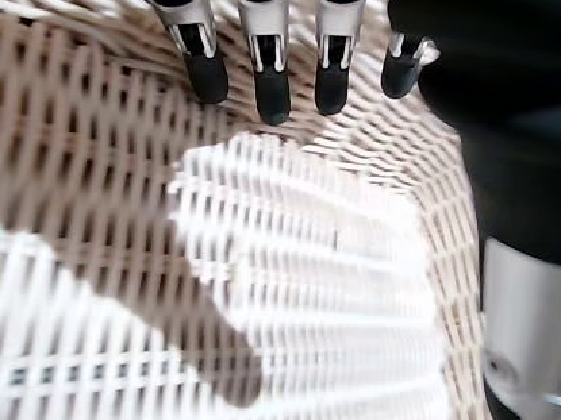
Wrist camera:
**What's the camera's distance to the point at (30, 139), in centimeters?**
11.5

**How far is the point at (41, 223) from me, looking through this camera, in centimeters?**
11.3

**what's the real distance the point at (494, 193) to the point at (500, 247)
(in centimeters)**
1.0

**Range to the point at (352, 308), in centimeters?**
19.8

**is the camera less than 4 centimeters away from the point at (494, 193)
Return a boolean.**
false

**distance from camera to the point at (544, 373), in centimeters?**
7.4

